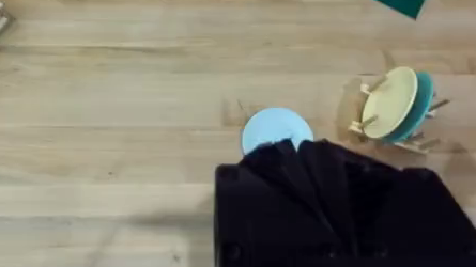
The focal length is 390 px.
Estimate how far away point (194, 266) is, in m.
0.575
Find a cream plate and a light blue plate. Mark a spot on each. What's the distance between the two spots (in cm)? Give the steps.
Cream plate: pixel (393, 96), depth ≈ 57.5 cm
Light blue plate: pixel (276, 125), depth ≈ 63.0 cm
Offset in the image plane ≈ 16.8 cm
Depth offset = 63.0 - 57.5 = 5.5 cm
Total distance = sqrt(offset in the image plane^2 + depth offset^2) = sqrt(16.8^2 + 5.5^2) = 17.7 cm
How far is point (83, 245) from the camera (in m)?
0.575
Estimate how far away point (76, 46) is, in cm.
65.4
